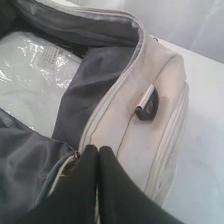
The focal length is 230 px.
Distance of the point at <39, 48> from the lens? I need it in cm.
45.9 centimeters.

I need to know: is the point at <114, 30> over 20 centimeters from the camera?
Yes.

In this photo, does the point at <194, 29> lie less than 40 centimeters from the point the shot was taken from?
No.

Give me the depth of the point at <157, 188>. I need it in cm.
23.1 centimeters.

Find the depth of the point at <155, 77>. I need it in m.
0.304 meters.

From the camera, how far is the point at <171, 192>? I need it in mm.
408 millimeters.

